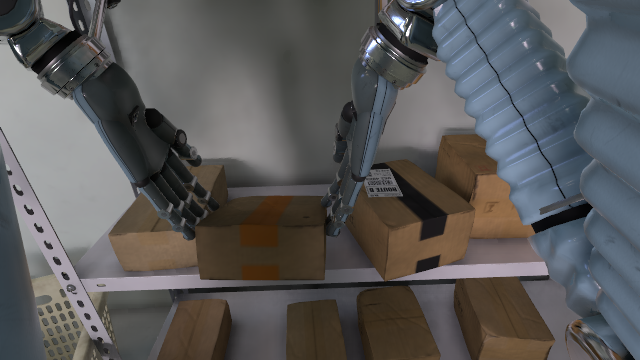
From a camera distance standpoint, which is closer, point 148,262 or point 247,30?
point 148,262

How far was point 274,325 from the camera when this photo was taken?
88.6 cm

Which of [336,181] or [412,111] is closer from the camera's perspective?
[336,181]

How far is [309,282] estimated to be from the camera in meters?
0.568

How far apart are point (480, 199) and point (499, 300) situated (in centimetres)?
36.8

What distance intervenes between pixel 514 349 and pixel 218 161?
31.91 inches

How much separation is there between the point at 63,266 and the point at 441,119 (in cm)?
80.6

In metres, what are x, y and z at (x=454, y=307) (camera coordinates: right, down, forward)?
(0.380, 0.360, 0.912)

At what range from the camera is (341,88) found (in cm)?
73.1

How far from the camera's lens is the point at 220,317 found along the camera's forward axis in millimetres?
810

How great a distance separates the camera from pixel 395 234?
0.483m

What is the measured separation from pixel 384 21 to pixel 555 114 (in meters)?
0.153

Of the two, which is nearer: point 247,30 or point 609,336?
point 609,336

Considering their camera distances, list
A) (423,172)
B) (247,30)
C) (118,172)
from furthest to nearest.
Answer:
(118,172), (247,30), (423,172)

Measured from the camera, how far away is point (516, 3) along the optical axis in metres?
0.198

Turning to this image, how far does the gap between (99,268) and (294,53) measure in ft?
1.835

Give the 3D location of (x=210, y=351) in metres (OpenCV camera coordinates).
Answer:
(-0.247, 0.388, 0.730)

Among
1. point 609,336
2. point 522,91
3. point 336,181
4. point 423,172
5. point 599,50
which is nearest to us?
point 599,50

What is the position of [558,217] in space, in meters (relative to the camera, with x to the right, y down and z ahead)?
(0.126, 0.020, 0.171)

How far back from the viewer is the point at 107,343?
632 millimetres

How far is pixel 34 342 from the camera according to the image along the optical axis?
0.061 m

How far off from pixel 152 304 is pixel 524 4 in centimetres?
119.5

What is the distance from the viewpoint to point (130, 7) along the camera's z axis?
25.47 inches
